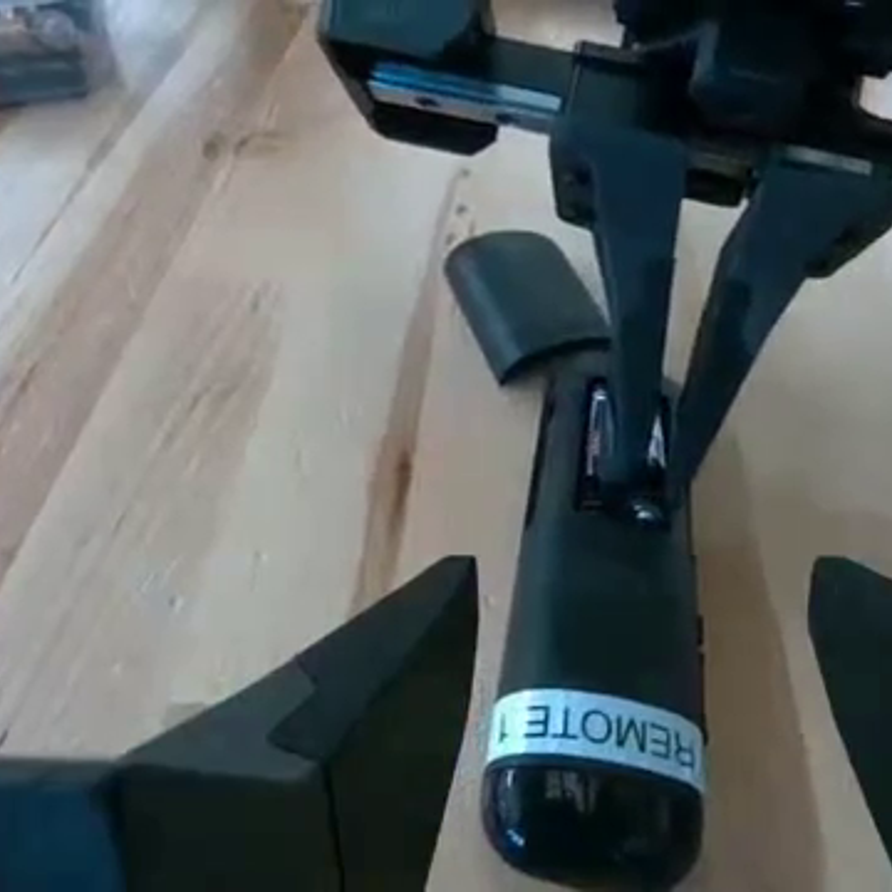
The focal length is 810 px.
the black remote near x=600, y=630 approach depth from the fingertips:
35 mm.
